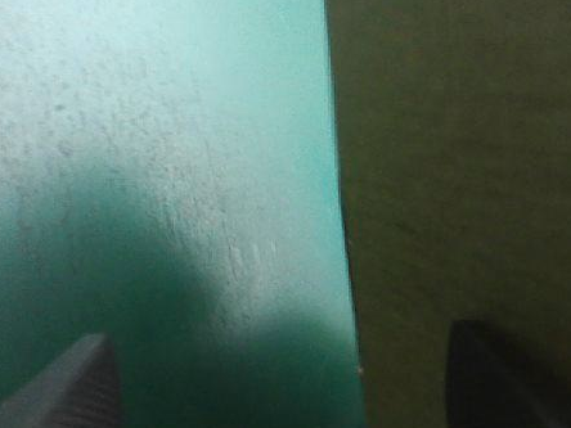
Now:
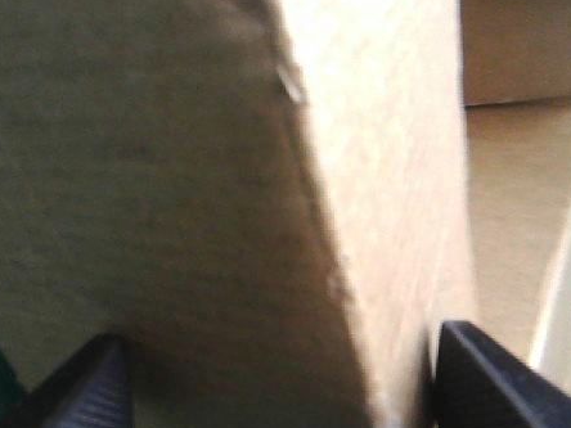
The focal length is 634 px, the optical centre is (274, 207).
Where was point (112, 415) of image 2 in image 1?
on the gripper
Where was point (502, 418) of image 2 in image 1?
on the gripper
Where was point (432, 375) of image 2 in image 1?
on the gripper
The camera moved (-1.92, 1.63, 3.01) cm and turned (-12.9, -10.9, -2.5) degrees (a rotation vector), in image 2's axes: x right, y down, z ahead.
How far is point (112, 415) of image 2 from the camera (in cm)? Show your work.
Match in image 1: it moves with the camera, so can't triangulate
Estimated depth ≈ 10.5 cm
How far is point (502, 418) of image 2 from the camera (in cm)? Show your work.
Match in image 1: it moves with the camera, so can't triangulate
Estimated depth ≈ 8.9 cm
